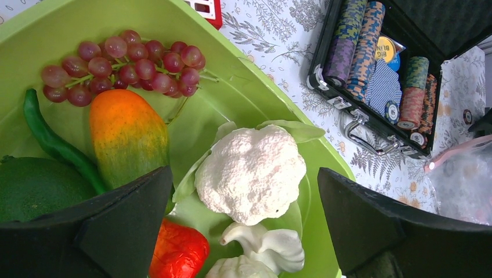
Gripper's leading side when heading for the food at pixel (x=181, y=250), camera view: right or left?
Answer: left
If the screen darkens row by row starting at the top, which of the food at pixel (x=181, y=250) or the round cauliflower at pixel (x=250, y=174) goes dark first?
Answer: the round cauliflower
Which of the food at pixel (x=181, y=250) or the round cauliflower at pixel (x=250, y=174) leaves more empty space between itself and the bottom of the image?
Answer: the round cauliflower
